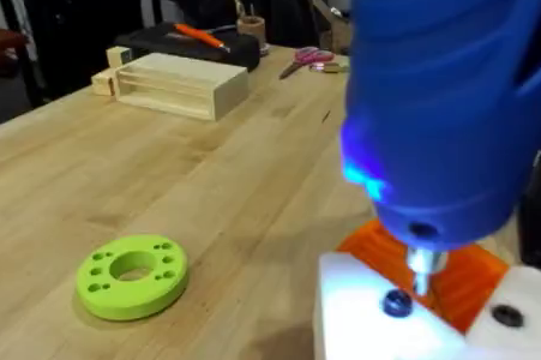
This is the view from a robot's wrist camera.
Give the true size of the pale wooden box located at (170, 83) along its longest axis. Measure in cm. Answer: 21.2
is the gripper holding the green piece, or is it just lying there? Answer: just lying there, not held
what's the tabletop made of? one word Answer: wood
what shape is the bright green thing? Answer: round disc with holes
